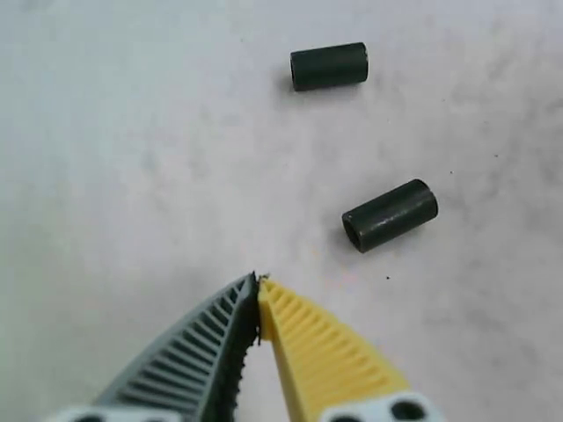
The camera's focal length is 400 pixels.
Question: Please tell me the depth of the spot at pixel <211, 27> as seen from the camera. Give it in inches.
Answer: 8.5 inches.

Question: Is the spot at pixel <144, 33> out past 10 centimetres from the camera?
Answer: Yes.

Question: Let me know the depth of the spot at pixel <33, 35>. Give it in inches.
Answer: 9.1 inches.

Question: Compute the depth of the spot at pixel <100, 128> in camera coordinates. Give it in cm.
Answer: 20.0 centimetres.

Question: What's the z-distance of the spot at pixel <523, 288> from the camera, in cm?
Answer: 15.4 centimetres.

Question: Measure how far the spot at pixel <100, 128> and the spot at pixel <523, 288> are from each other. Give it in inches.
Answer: 8.0 inches.

